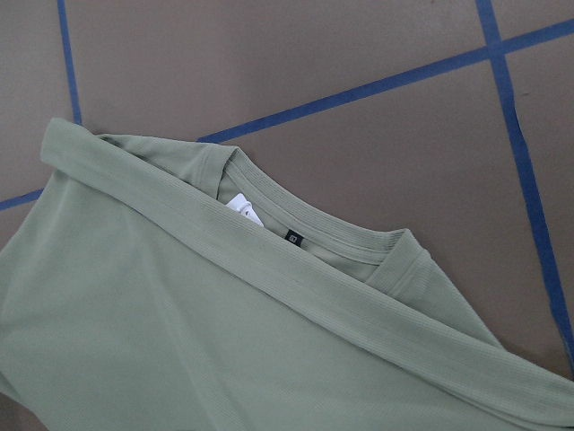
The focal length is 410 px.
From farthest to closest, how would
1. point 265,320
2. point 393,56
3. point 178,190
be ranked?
point 178,190, point 265,320, point 393,56

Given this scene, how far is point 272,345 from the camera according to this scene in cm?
34.9

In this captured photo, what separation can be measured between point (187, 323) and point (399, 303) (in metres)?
0.189

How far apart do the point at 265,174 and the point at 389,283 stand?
0.450 feet

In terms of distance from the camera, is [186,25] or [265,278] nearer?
[265,278]

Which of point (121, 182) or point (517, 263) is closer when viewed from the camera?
point (517, 263)

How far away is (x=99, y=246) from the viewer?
0.415 m

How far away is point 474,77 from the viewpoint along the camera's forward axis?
0.307 metres

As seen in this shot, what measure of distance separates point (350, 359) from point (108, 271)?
0.248 m

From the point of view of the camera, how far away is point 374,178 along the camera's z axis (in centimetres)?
32.9

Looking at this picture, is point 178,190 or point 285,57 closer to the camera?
point 285,57

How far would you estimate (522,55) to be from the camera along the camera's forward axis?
0.297 meters

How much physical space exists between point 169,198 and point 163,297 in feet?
0.302

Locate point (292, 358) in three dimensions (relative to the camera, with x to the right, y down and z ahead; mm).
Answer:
(4, 120, 344)

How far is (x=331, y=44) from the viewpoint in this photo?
34.5 cm

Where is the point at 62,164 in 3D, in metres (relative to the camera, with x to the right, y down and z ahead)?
(-0.237, -0.052, 0.435)

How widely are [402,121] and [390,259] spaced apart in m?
0.108

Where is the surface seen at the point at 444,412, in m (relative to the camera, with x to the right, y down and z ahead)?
(0.115, 0.146, 0.304)

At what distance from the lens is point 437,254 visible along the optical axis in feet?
1.019

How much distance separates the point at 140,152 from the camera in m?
0.404

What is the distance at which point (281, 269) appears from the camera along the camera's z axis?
0.348 metres

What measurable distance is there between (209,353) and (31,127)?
316mm

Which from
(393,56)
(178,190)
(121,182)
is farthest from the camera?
(121,182)
